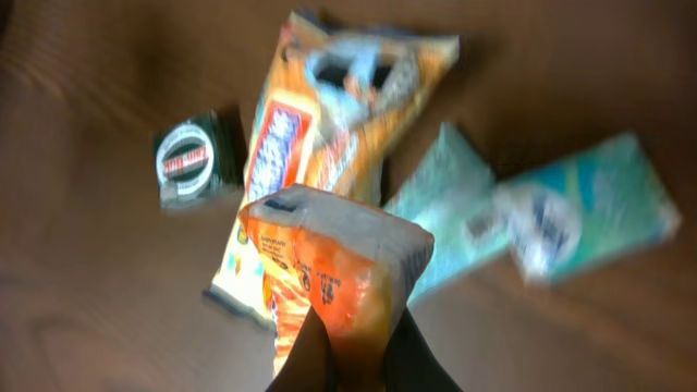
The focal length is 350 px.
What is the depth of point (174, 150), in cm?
27.5
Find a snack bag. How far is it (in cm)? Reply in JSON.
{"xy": [352, 250], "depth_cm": 7.6}
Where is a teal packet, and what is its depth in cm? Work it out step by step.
Location: (586, 208)
Edges: (512, 239), (658, 181)
Apparent size = sqrt((658 - 512)^2 + (239 - 181)^2) = 157 px
Actual size: about 7.7 cm
Depth = focal length * actual size / apparent size = 350 * 7.7 / 157 = 17.2 cm
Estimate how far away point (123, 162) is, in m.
0.324
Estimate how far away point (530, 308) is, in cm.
21.1
